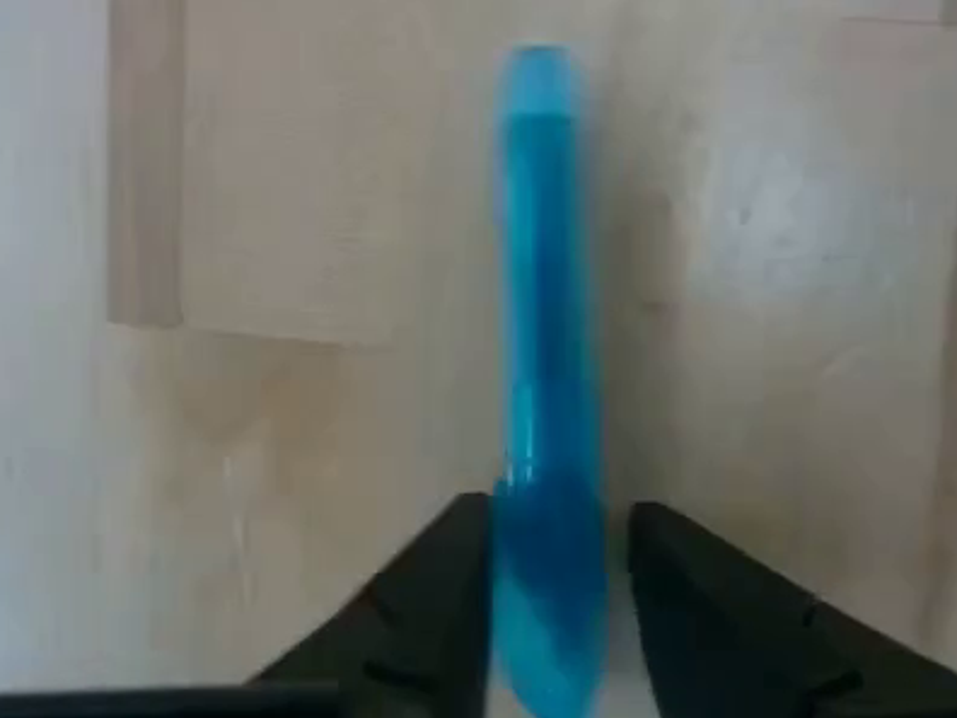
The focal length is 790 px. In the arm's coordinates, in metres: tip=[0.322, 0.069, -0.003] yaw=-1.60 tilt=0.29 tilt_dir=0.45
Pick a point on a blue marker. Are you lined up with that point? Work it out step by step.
Blue marker: at (540, 390)
Going straight down, the gripper lands at: (572, 532)
Gap right in the picture ≈ -0.003 m
Gap up in the picture ≈ 0.022 m
Picture right, in the arm's axes = (cos(yaw), sin(yaw)) = (cos(-1.60), sin(-1.60)) = (-0.029, -1.000)
Picture up, in the arm's axes = (-sin(yaw), cos(yaw)) = (1.000, -0.029)
Move = gap right × picture right + gap up × picture up = -0.003 × (-0.029, -1.000) + 0.022 × (1.000, -0.029) = (0.022, 0.002) m
New position = tip + move = (0.322, 0.069) + (0.022, 0.002) = (0.344, 0.071) m
Distance to move = √(0.022² + 0.002²) = 0.022 m
Lined up (within 0.02 m)? 0.022 ≥ 0.02, so no
